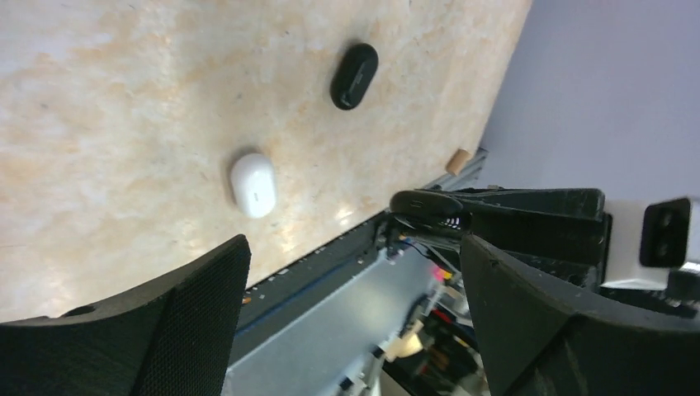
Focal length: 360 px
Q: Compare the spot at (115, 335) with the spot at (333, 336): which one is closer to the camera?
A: The spot at (115, 335)
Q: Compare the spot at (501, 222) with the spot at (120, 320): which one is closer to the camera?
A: The spot at (120, 320)
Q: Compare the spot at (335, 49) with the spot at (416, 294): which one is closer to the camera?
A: The spot at (335, 49)
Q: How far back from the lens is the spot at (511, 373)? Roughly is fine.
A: 0.10 m
